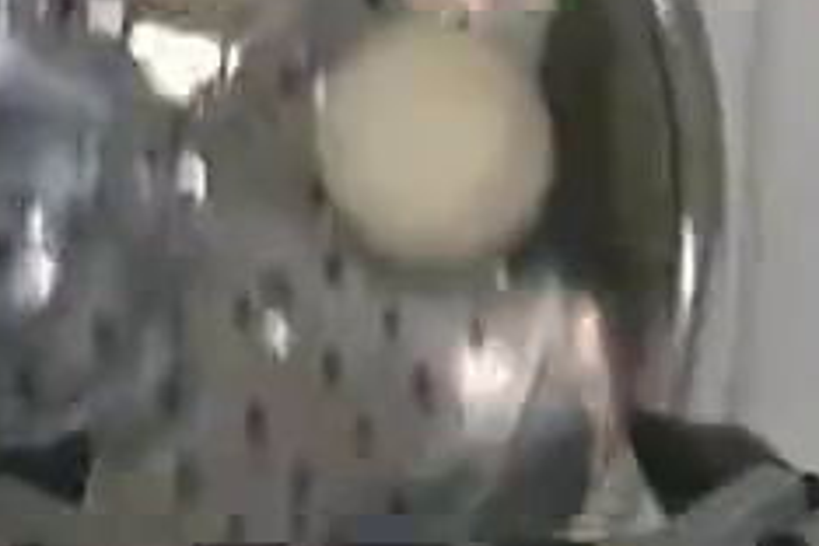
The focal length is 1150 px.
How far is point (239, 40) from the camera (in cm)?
35.1
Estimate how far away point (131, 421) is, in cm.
31.9
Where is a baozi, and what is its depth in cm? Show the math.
Position in the image: (435, 148)
Edge pixels: (435, 19), (435, 264)
Size in the image = 264 - 19 = 245 px
Physical size ≈ 7.3 cm
Distance = focal length × physical size / size in the image = 1150 × 7.3 / 245 = 34.3 cm
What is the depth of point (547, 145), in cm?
33.7
